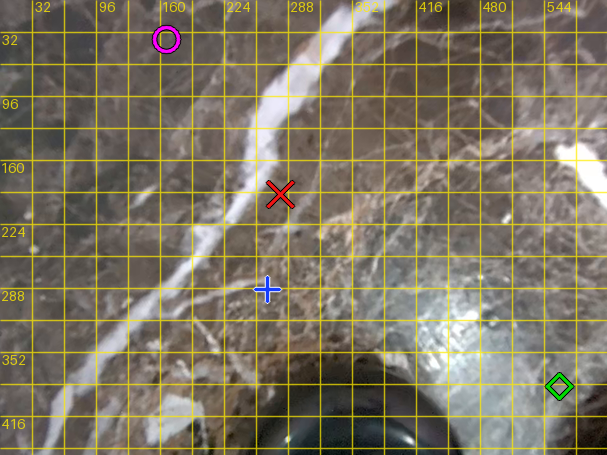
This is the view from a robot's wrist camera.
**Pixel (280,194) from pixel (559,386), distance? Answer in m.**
0.078 meters

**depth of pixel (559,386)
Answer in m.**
0.094 meters

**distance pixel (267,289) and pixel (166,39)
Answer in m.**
0.054 meters

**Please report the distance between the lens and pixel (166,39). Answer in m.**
0.091 meters

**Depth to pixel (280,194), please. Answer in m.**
0.092 meters

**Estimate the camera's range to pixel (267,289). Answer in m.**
0.092 meters

